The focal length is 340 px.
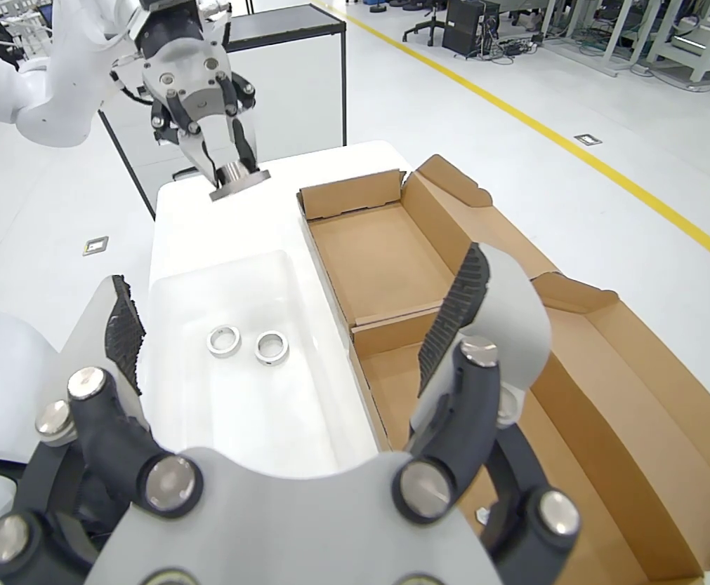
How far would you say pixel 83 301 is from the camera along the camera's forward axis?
4.438ft

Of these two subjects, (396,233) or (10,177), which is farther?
(10,177)

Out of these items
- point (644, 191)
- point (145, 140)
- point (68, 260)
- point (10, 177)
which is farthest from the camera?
point (10, 177)

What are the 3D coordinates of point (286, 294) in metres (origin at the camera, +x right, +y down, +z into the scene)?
(-0.116, 0.003, 0.550)

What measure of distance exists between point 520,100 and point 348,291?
2.70 metres

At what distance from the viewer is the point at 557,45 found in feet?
10.58

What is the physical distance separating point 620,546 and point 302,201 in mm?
621

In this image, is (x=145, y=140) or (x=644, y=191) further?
(x=644, y=191)

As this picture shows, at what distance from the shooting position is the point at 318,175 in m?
0.76

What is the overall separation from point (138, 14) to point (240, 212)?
462 mm

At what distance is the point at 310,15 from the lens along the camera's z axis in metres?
0.94

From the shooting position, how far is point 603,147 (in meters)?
2.09

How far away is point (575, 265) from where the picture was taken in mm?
1533

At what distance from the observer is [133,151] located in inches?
36.40

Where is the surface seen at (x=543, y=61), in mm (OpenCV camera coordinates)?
(1698, -2065, 2976)

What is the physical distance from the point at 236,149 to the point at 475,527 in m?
0.43

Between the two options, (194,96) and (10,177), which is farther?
(10,177)

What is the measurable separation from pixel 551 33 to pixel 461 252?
4236mm

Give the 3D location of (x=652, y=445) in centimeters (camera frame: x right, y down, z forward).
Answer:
(30.6, 15.8, 38.6)

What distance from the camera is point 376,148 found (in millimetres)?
833

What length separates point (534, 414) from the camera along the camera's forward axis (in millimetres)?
446

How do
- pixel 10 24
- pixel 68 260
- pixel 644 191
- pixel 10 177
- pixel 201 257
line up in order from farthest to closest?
pixel 10 24
pixel 10 177
pixel 644 191
pixel 68 260
pixel 201 257

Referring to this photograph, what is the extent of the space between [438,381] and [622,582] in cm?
43.2
